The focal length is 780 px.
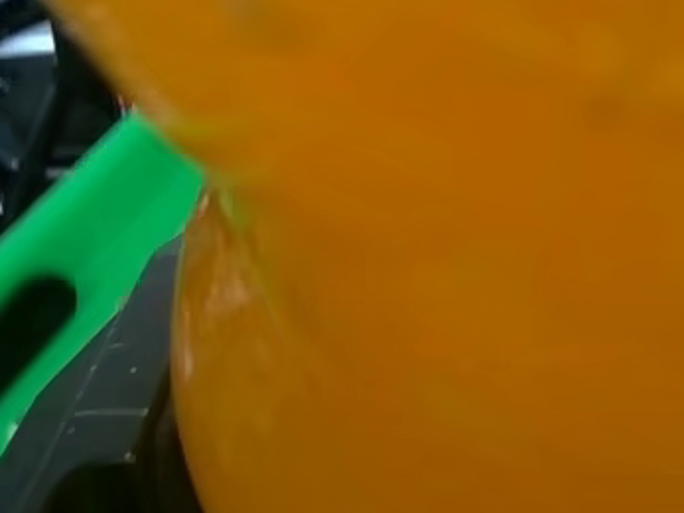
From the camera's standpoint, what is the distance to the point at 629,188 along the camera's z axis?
5.0 cm

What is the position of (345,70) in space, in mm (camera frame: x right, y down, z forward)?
(0, -14, 58)

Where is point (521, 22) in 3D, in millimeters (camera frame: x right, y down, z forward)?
(13, -17, 53)

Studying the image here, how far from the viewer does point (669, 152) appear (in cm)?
4.9

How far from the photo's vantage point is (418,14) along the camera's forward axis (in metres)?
0.056

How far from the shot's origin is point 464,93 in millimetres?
53

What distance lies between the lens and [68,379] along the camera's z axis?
7.6 centimetres

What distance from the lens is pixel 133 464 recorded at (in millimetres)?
63

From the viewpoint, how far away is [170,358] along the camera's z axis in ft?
0.229

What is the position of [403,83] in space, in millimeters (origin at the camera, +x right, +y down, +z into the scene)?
(4, -12, 55)

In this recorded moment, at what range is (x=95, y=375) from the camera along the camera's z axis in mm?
74

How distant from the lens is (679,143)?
0.160 feet
